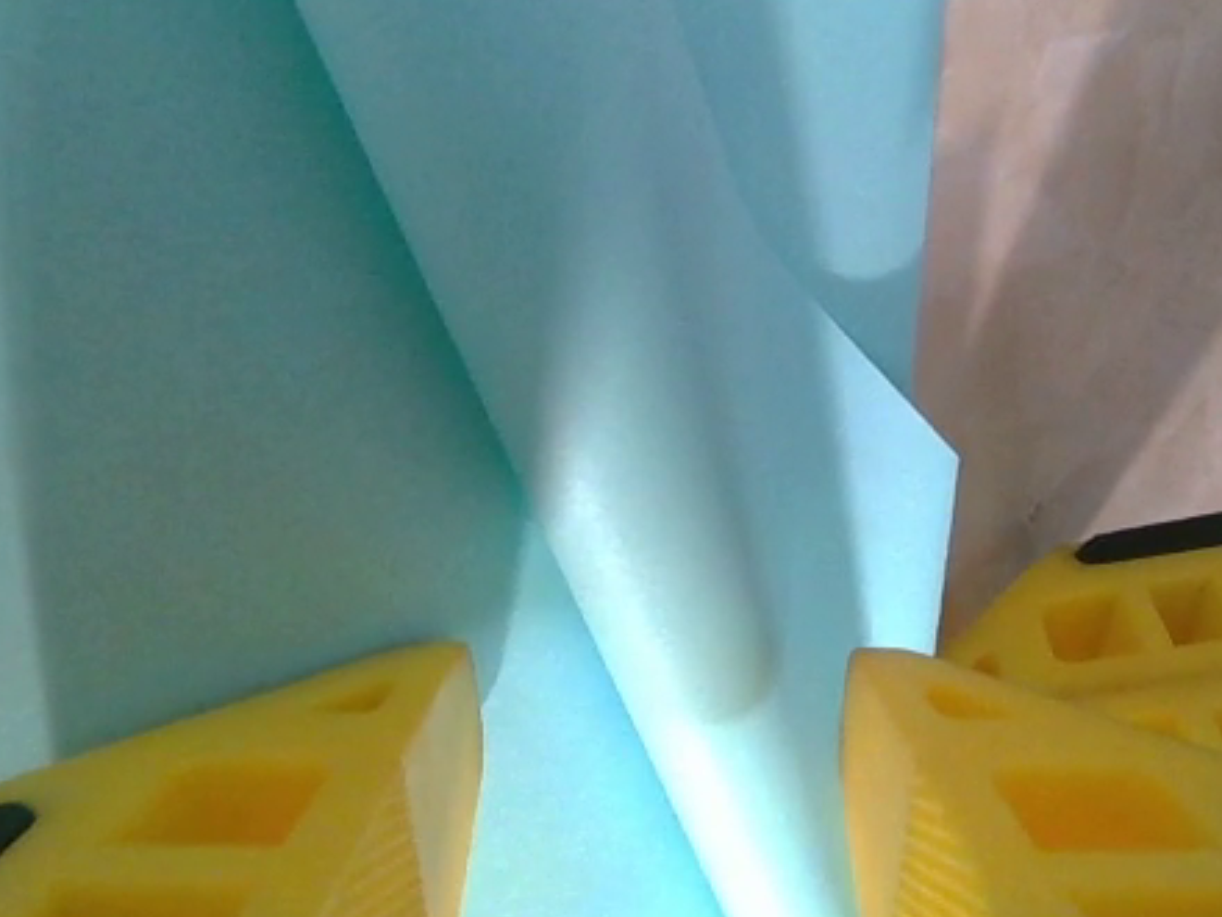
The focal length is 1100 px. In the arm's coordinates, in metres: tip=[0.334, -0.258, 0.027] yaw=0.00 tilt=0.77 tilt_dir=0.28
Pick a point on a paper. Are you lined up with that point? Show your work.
Paper: pixel (737, 487)
Where the gripper would land, going straight down: (657, 700)
Gap right in the image ≈ 0.006 m
Gap up in the image ≈ 0.019 m
Image right, in the arm's axes = (cos(yaw), sin(yaw)) = (cos(0.00), sin(0.00)) = (1.000, 0.000)
Image up, in the arm's axes = (-sin(yaw), cos(yaw)) = (0.000, 1.000)
Move = gap right × image right + gap up × image up = 0.006 × (1.000, 0.000) + 0.019 × (0.000, 1.000) = (0.006, 0.019) m
Goal = tip + move = (0.334, -0.258) + (0.006, 0.019) = (0.340, -0.239) m
Length of the move = √(0.006² + 0.019²) = 0.01992 m
Lined up (within 0.02 m)? 0.01992 < 0.02, so yes
